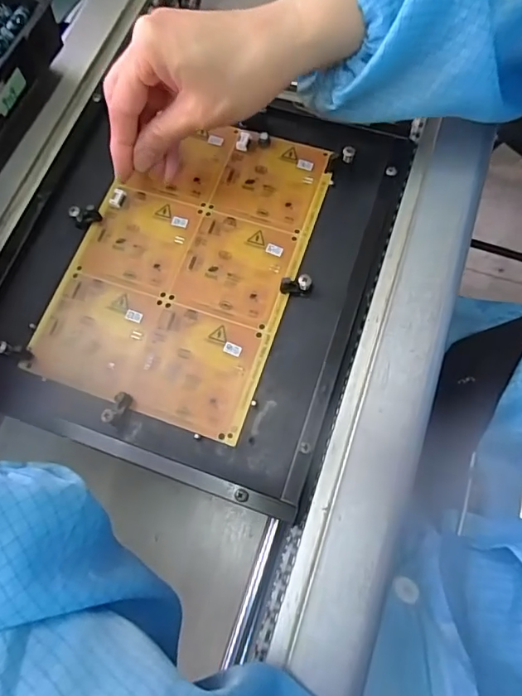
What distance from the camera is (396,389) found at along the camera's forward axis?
0.293 m

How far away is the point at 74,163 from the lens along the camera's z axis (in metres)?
0.352

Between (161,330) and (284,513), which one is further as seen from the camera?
(161,330)

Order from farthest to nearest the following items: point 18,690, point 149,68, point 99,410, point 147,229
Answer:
point 147,229
point 99,410
point 149,68
point 18,690

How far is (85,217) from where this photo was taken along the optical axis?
1.106ft

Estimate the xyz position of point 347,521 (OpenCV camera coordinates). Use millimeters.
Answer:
(45, 90, 274)

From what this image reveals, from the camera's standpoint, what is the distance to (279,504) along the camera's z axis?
0.278 meters

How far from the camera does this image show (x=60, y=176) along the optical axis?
1.142ft

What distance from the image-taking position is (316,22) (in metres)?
0.255

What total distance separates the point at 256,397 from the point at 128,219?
0.151 metres

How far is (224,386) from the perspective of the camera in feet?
1.002

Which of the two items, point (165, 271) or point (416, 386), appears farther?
point (165, 271)

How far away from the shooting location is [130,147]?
30.5 cm

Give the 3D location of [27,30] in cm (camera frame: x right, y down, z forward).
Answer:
(-15.3, -20.9, 31.8)

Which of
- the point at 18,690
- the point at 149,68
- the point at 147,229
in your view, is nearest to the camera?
the point at 18,690

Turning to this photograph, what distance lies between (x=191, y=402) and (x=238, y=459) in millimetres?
43

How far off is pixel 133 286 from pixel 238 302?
0.069m

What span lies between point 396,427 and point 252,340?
0.096 m

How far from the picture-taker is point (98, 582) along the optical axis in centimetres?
20.0

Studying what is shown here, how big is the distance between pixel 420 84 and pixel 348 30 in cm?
5.3

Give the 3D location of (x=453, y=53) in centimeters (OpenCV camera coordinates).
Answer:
(10.1, -15.5, 26.7)

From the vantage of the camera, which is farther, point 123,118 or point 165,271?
point 165,271
